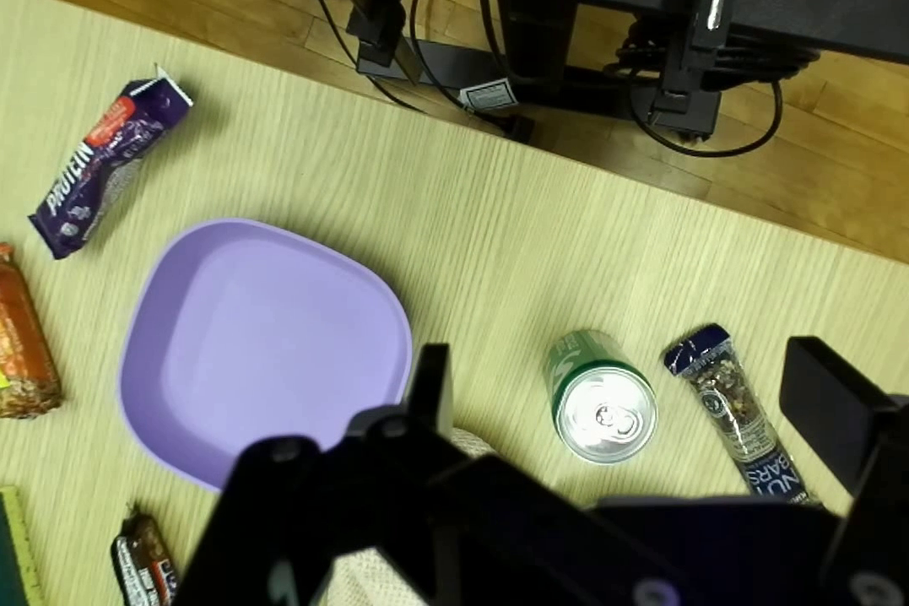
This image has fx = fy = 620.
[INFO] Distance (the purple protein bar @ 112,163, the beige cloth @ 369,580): 31.0cm.
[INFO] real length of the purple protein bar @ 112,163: 14.0cm.
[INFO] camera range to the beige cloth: 37.8cm.
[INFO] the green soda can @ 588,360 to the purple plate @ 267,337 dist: 23.4cm.
